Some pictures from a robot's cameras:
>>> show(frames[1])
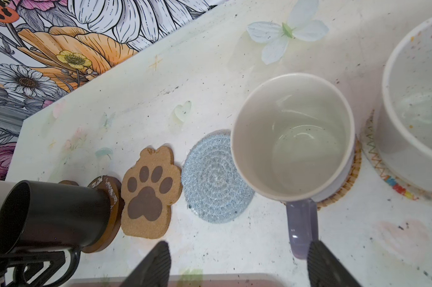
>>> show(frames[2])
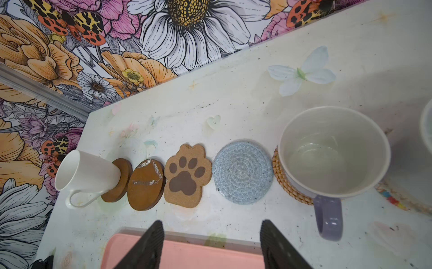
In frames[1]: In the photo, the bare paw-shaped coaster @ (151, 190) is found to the left of the gripper.
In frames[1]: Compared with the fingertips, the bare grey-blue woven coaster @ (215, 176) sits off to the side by 3 cm left.
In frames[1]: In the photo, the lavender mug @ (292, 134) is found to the right of the gripper.
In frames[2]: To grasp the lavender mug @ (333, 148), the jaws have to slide right.
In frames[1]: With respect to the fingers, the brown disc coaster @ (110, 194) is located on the left.
